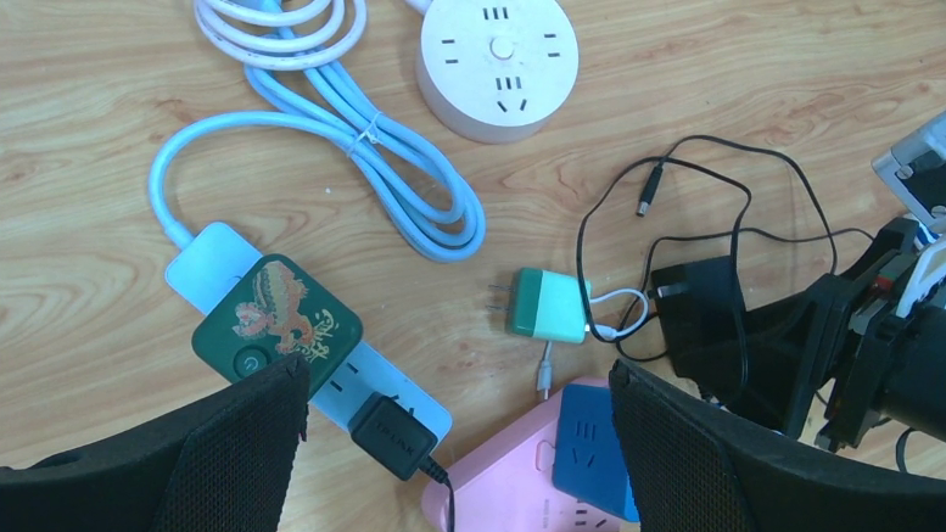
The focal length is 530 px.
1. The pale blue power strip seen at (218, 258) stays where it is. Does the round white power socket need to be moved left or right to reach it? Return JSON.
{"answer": "left"}
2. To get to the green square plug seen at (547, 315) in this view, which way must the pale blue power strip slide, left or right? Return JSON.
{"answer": "right"}
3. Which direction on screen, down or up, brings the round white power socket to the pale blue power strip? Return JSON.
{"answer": "down"}
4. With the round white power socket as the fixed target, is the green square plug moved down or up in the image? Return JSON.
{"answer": "up"}
